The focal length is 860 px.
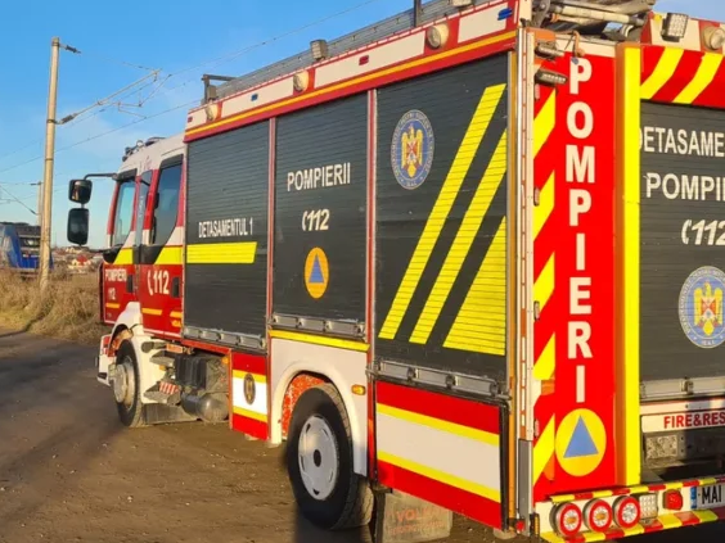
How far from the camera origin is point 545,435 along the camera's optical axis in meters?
3.94

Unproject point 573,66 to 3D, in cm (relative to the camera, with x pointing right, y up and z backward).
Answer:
(100, 97, -404)

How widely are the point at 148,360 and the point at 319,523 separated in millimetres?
3621

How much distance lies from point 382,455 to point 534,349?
1.37m

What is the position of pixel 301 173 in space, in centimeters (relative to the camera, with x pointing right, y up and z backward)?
(-41, 65, -571)

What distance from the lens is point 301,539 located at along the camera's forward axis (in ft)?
17.8

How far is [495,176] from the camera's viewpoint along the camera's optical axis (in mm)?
4063

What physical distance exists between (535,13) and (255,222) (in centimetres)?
304

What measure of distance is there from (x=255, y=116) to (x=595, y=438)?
350cm

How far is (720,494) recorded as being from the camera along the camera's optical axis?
4175 millimetres

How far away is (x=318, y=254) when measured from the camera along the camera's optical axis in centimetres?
553

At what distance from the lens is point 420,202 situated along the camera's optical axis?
460cm

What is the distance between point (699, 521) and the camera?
406cm

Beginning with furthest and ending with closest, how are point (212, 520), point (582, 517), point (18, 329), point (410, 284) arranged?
point (18, 329)
point (212, 520)
point (410, 284)
point (582, 517)

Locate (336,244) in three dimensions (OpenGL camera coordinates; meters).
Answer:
(-0.16, 0.17, -5.34)

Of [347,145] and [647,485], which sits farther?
[347,145]

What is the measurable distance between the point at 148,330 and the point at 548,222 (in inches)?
215

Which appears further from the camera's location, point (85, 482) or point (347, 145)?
point (85, 482)

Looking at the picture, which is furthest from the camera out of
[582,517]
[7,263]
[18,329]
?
[7,263]

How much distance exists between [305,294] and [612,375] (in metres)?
2.24

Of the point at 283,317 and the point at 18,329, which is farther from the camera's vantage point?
the point at 18,329

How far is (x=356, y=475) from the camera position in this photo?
5.19m

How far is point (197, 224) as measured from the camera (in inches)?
288
